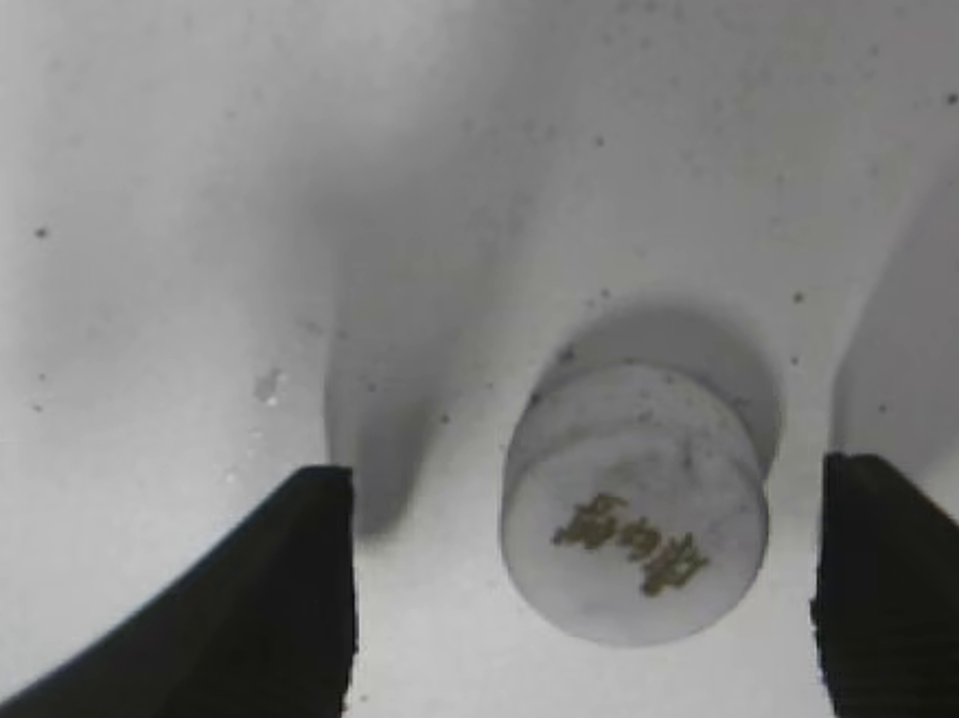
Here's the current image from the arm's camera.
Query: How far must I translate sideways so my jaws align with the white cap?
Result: 0.4 centimeters to the right
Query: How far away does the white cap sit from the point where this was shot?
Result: 10.9 centimeters
